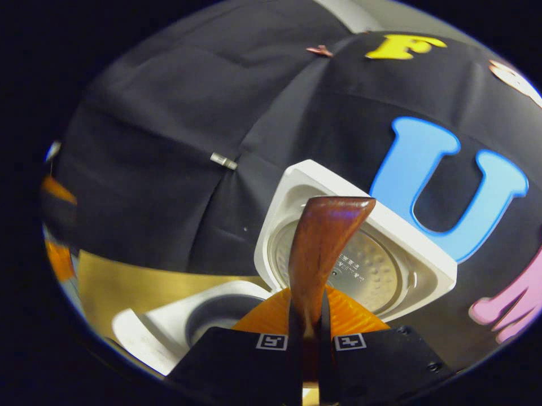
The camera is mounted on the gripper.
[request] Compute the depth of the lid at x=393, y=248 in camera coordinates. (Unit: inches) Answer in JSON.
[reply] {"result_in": 4.7}
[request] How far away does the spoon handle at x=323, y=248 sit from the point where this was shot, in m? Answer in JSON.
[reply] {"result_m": 0.081}
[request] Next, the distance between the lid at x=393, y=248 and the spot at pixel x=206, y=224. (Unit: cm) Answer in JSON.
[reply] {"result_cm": 59.2}
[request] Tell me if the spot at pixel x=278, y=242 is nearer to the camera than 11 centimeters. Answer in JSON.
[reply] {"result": false}
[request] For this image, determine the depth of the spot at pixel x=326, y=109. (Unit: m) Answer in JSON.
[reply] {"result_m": 0.456}
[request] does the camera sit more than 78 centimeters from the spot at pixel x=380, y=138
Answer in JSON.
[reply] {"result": false}
